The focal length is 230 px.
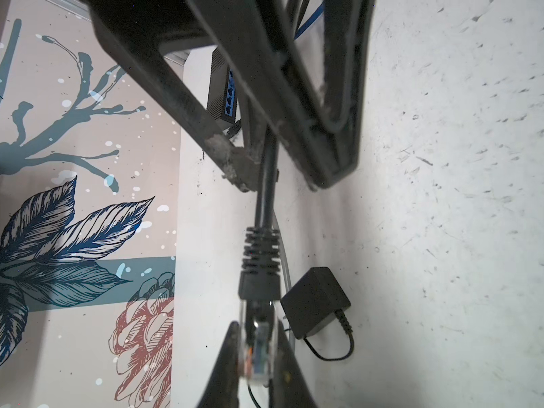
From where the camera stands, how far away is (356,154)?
6.7 centimetres

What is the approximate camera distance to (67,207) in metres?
0.444

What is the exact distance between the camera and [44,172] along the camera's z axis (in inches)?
16.96

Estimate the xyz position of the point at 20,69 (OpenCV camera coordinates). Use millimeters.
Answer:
(-534, -267, 436)

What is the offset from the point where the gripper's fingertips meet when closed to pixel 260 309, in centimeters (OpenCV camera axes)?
(0.5, -1.8, -2.3)

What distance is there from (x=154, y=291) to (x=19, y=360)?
0.742 ft

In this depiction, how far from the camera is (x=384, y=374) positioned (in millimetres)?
169

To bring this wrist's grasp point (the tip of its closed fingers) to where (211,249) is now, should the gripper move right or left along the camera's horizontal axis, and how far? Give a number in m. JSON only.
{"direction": "left", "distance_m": 0.095}

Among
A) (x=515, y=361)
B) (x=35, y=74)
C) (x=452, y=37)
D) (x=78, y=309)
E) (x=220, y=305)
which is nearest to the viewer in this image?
(x=515, y=361)

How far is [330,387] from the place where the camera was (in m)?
0.197

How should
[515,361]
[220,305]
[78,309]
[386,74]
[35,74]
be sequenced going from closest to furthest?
[515,361], [386,74], [220,305], [78,309], [35,74]

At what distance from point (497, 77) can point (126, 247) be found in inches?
23.77

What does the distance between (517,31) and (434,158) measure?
73mm

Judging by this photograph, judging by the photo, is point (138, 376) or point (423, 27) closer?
point (423, 27)

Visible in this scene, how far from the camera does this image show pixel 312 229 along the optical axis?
230 mm

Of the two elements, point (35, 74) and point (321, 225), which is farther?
point (35, 74)

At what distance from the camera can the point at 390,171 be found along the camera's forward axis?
18.2 cm

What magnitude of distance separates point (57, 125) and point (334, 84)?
0.644 metres

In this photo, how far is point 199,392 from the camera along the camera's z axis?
0.363m

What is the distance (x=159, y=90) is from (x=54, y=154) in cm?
56.6

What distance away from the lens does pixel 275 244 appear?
78 mm

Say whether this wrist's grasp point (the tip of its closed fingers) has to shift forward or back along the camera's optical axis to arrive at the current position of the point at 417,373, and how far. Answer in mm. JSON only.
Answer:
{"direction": "forward", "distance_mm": 61}

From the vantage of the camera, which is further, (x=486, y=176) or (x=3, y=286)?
(x=3, y=286)

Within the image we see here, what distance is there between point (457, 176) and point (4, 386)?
0.651m

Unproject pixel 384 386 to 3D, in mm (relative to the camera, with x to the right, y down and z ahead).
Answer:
(77, 118, 169)

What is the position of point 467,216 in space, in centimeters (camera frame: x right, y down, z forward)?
(11.6, 0.7, 14.6)

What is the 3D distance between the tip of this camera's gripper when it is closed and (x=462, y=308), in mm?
128
